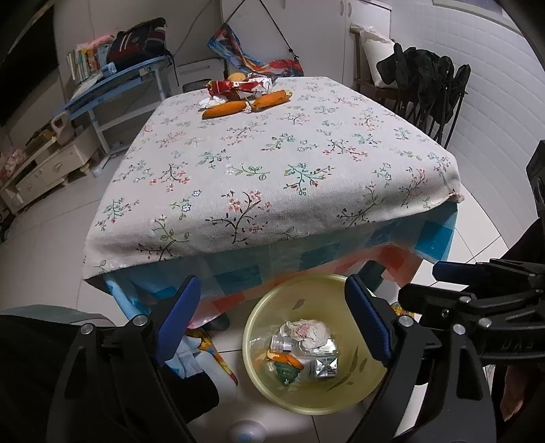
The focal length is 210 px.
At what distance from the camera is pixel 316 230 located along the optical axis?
0.201m

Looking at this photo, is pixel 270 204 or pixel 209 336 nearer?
pixel 270 204

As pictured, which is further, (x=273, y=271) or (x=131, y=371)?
(x=273, y=271)

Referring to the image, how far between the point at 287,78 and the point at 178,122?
353 mm

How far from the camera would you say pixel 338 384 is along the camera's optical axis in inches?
10.98

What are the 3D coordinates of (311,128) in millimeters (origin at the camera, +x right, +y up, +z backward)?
(56, 127, -267)

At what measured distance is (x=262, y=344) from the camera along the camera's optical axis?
351 millimetres

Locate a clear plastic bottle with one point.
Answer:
(282, 344)

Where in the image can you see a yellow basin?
[269,320]

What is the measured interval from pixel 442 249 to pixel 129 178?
0.467 m

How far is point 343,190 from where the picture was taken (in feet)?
0.602

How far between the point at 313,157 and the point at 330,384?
1.269 ft

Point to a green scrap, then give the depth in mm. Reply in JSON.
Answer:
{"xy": [286, 372], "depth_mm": 365}

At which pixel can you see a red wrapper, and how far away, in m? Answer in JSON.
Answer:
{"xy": [226, 86], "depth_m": 0.338}

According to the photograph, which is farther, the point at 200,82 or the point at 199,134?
the point at 200,82

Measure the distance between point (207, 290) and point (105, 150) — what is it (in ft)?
5.182

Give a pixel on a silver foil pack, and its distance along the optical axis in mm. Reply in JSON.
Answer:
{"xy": [325, 367], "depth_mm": 313}

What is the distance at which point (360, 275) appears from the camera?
0.503 m

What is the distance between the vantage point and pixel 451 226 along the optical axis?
0.791 ft

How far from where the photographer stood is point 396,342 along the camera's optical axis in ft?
0.194

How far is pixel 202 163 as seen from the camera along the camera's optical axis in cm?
21.9

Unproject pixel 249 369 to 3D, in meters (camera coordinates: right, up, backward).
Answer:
(-0.028, -0.189, -0.219)
